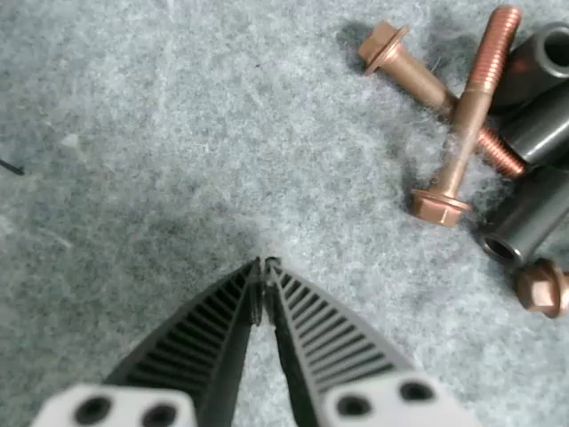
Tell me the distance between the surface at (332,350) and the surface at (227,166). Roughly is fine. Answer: 7 cm
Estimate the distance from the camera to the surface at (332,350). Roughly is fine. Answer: That's 9 cm.
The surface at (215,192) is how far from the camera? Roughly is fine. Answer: The camera is 13 cm from the surface at (215,192).
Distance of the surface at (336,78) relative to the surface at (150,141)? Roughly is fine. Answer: 7 cm
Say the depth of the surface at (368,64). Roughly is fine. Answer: About 14 cm from the camera.
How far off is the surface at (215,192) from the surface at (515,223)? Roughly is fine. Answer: Straight line: 10 cm.
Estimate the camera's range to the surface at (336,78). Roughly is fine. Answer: Maybe 14 cm.
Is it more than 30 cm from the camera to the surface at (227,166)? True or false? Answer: False
